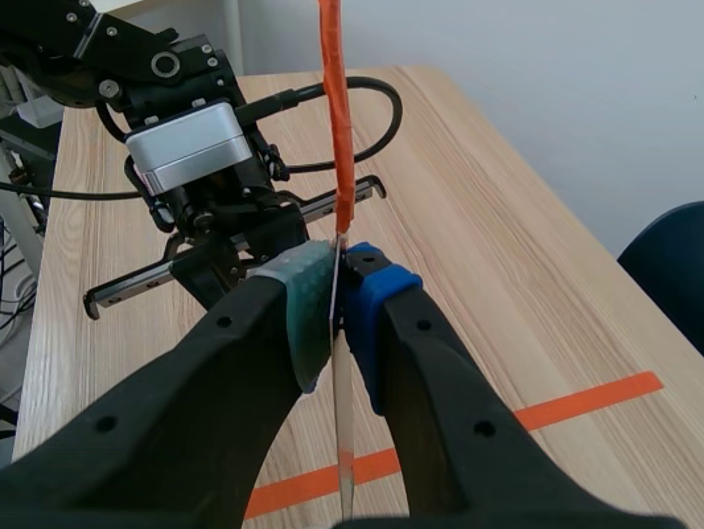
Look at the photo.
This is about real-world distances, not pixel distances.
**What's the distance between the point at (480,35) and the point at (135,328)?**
It's about 0.841m.

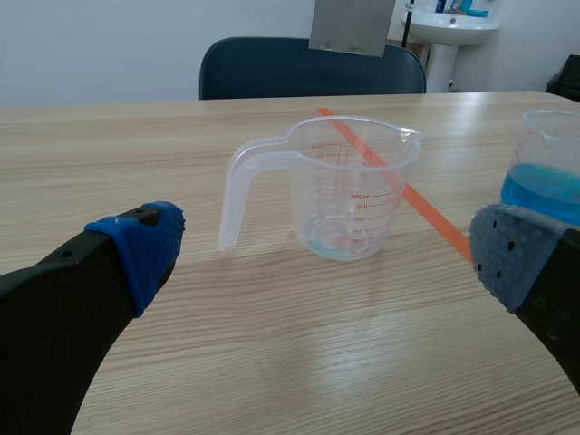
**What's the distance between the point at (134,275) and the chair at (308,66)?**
It's about 0.636m.

